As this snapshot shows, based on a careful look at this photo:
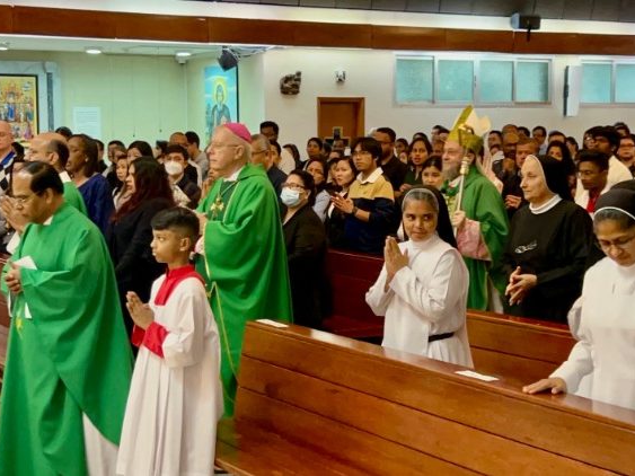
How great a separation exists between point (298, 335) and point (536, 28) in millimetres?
14139

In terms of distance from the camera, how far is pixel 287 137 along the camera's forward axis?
54.6 ft

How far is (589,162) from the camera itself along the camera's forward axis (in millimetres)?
6422

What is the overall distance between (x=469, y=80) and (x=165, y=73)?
5.12 meters

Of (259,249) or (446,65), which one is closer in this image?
(259,249)

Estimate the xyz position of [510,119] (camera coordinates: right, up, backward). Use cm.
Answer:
(334, 206, -1881)

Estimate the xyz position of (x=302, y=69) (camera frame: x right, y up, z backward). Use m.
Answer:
(-0.22, 2.57, -16.62)

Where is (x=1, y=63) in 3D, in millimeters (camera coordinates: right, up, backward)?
(-4689, 2588, -16286)

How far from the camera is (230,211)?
20.5 ft

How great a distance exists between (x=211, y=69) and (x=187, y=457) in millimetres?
12868

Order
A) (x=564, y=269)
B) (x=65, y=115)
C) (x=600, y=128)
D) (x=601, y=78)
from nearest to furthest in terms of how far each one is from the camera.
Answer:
1. (x=564, y=269)
2. (x=600, y=128)
3. (x=65, y=115)
4. (x=601, y=78)

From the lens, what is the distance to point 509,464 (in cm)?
366

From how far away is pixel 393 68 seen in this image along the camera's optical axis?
57.4 ft

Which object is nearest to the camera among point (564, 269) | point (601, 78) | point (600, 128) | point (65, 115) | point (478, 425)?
point (478, 425)

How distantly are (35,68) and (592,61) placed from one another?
9701 millimetres

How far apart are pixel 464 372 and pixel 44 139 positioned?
3.89 metres

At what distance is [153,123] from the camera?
16898mm

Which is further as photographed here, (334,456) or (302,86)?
(302,86)

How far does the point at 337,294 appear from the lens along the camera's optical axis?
8241mm

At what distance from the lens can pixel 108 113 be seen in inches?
652

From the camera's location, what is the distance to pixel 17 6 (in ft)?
45.0

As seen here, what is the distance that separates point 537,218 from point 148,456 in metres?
2.42
